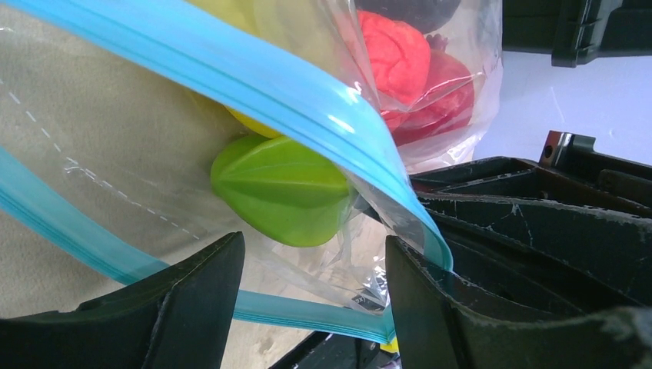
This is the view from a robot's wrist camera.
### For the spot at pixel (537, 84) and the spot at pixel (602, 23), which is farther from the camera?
spot at pixel (537, 84)

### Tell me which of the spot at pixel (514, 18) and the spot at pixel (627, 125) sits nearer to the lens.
spot at pixel (514, 18)

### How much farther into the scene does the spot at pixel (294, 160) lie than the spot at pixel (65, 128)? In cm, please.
3.3

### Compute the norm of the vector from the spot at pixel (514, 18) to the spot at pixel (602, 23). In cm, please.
8.2

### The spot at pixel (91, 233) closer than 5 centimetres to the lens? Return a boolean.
False

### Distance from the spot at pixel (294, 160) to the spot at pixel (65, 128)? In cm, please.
8.1

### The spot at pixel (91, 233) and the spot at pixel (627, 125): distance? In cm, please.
62.7

